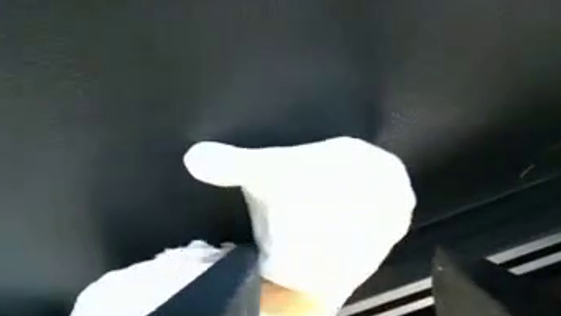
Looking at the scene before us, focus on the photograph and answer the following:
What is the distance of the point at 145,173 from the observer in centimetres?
10.3

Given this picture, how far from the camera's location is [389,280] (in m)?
0.132

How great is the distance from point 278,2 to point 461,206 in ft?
0.239

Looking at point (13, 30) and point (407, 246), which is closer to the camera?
point (13, 30)

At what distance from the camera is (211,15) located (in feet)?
0.261

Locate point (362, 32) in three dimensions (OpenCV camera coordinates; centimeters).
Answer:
(1.3, -2.0, 8.5)

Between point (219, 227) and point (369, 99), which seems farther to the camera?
point (219, 227)

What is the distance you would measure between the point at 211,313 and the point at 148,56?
4.0cm

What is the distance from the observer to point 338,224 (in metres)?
0.104

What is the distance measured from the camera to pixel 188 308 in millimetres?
76

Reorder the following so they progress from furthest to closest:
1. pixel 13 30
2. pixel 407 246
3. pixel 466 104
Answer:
pixel 407 246 > pixel 466 104 > pixel 13 30

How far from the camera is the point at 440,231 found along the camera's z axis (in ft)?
0.418

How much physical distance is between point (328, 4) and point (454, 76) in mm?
29

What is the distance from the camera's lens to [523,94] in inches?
3.95

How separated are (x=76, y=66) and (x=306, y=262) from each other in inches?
2.21

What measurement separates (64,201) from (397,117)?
6.7 centimetres

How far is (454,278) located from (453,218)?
0.036 metres

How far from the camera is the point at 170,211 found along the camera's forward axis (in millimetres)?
112

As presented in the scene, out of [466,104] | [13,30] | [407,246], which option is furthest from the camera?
[407,246]

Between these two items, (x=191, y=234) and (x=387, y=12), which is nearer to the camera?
(x=387, y=12)

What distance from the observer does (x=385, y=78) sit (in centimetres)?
9.2

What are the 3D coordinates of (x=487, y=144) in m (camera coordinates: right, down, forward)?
(0.044, -0.003, 0.110)

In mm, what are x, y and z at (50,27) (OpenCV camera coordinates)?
(-32, -18, 77)
